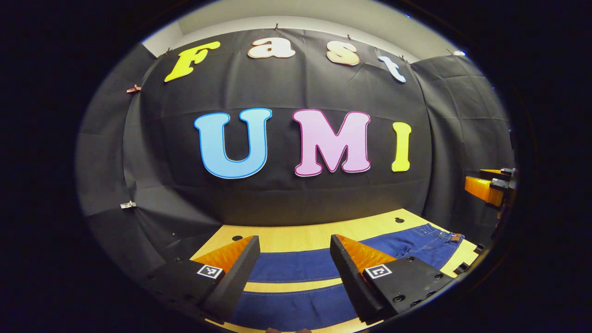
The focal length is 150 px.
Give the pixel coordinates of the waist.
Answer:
(439,238)

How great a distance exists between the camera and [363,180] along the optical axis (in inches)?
25.47

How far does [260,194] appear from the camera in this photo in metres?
0.63

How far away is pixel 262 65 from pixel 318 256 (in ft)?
3.10

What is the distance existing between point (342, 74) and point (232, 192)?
81.0 cm

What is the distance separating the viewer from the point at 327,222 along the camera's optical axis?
2.369ft

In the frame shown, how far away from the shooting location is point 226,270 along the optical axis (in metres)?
0.07

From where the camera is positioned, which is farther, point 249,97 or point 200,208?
point 200,208

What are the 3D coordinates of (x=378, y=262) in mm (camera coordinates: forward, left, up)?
(75, -61, -77)

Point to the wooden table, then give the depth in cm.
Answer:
[296,238], 62.1 cm

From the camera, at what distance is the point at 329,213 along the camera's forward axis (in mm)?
699

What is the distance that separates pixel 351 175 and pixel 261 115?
48.2 centimetres

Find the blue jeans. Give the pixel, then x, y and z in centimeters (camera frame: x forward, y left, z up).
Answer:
(296,265), at (41.9, -0.3, -38.4)

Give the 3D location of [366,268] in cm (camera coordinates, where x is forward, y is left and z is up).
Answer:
(7.1, -4.9, -7.7)

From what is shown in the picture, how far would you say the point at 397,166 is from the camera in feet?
2.12

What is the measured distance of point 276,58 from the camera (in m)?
0.50

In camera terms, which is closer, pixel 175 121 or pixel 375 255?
pixel 375 255

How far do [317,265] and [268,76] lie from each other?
876mm

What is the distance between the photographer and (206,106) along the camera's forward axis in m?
0.51

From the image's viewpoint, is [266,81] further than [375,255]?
Yes
